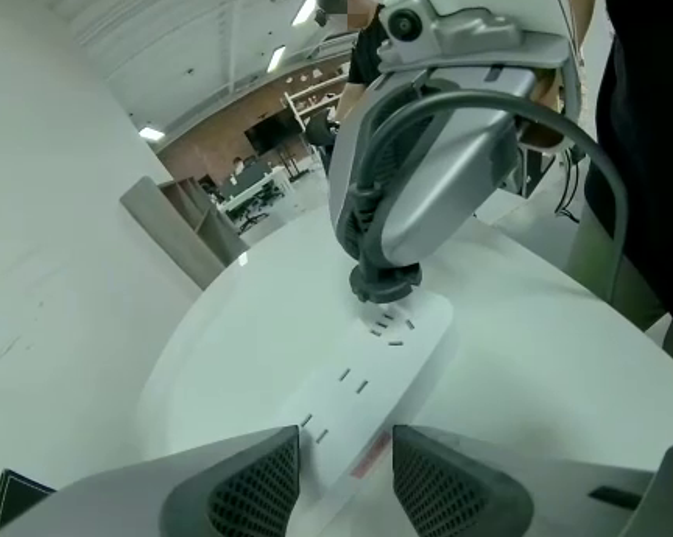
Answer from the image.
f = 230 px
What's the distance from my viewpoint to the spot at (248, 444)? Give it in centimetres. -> 7.6 cm
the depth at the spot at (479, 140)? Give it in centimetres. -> 7.1 cm
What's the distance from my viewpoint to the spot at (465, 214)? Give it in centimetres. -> 8.4 cm
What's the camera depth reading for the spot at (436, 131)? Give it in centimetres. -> 8.0 cm
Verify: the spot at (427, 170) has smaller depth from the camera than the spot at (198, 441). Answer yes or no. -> yes
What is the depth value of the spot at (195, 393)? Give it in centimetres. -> 20.2 cm
